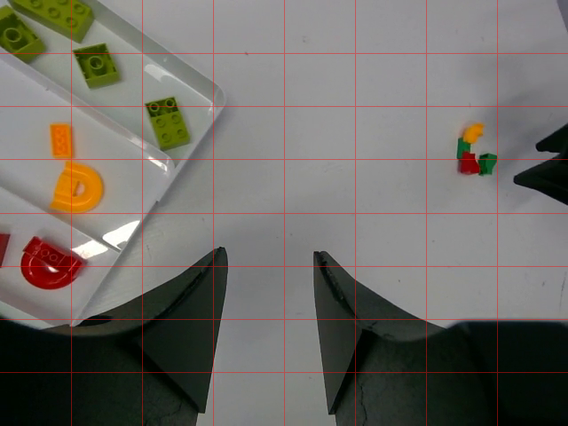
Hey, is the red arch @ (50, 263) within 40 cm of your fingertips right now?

Yes.

